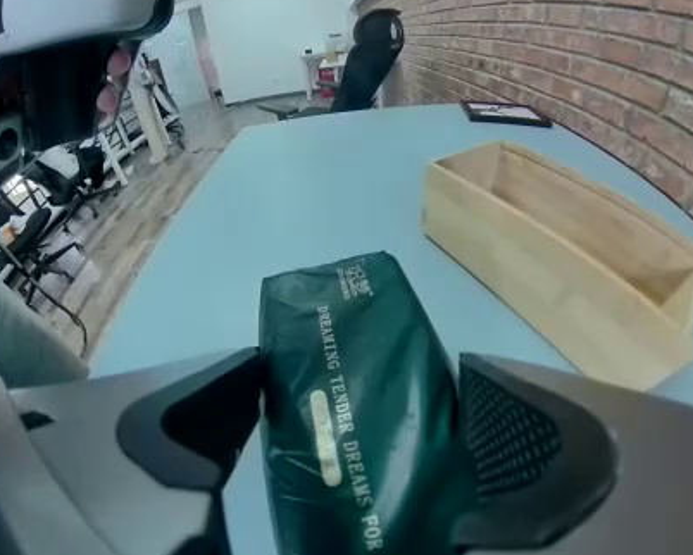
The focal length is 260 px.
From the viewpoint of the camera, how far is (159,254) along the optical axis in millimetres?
290

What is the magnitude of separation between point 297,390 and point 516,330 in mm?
178

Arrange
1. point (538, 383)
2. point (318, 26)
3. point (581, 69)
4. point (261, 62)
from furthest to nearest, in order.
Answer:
point (261, 62) → point (318, 26) → point (581, 69) → point (538, 383)

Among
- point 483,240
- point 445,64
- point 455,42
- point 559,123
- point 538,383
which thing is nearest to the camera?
point 538,383

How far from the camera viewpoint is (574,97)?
1.225 ft

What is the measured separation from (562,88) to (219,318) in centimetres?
79.9

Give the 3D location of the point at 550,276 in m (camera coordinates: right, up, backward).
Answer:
(0.133, -0.004, -0.144)

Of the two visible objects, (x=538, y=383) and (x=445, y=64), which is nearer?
(x=538, y=383)

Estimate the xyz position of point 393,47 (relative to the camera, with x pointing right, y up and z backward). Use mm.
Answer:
(212, 1043, -895)

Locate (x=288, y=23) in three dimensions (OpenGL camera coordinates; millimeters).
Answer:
(-954, 3815, -2792)

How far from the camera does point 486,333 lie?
188 mm

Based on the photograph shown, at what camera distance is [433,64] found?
1.018 metres

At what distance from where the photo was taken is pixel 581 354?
0.468ft

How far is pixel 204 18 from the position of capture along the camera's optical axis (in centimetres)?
262.9

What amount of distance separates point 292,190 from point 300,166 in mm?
78

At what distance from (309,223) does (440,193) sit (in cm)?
15.5

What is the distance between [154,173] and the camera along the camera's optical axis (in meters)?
2.317

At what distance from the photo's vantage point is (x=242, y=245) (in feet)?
0.935

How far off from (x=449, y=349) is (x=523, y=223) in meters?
0.103

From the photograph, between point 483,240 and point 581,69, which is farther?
point 581,69

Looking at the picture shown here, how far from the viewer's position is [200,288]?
24.9 cm

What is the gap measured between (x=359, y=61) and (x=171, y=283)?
1133 mm

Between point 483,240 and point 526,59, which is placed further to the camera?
point 526,59
